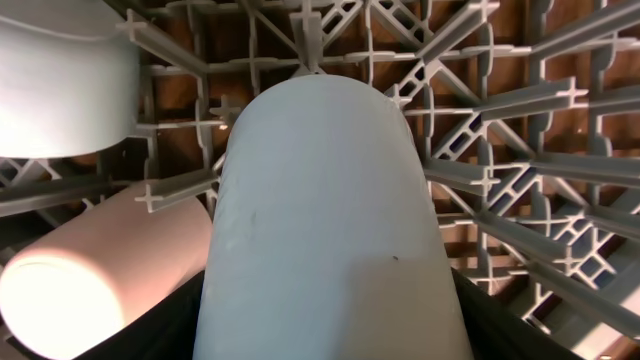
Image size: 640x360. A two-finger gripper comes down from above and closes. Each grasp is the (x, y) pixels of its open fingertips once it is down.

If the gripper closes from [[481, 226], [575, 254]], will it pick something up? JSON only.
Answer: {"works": true}

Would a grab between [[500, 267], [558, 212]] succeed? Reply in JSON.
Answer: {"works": true}

